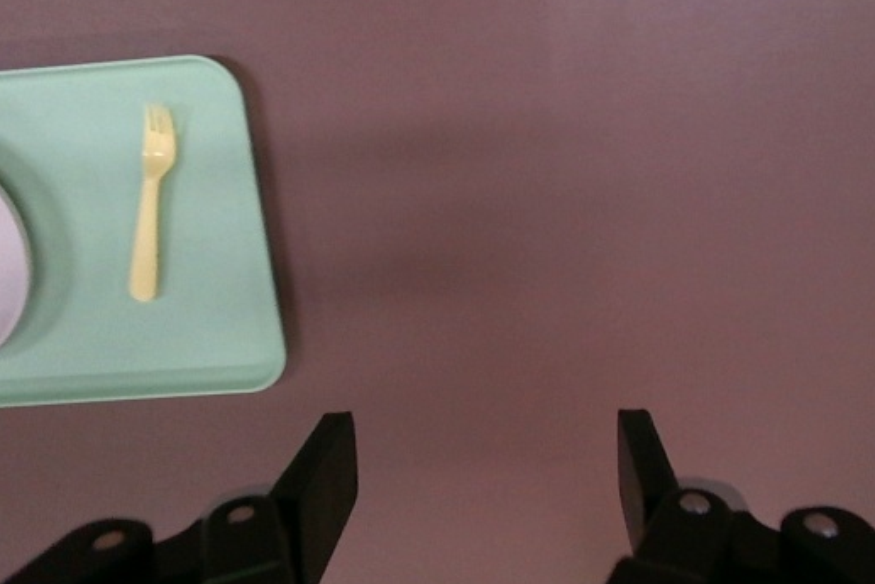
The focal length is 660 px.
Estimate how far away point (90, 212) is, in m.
0.50
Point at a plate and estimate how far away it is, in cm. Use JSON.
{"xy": [7, 263], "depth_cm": 50.8}
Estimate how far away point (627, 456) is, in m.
0.14
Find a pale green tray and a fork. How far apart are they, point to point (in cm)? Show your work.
Pale green tray: at (60, 124), depth: about 48.7 cm
Fork: at (158, 149), depth: about 48.6 cm
Difference in the image plane: about 7.7 cm
Depth difference = 48.7 - 48.6 = 0.1 cm
Total distance = sqrt(difference in the image plane^2 + depth difference^2) = sqrt(7.7^2 + 0.1^2) = 7.7 cm
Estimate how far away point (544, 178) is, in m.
0.49
